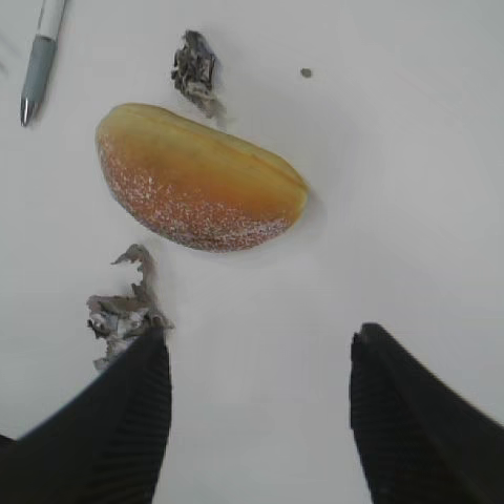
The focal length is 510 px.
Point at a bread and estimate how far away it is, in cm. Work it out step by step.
Location: (203, 188)
Edge pixels: (97, 146), (292, 223)
Apparent size = √((292 − 97)² + (223 − 146)²) = 210 px
Real size ≈ 10.7 cm
Distance = focal length × real size / apparent size = 510 × 10.7 / 210 = 26.0 cm
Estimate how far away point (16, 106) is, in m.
0.320
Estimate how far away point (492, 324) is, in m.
0.278
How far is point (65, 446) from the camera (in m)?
0.072
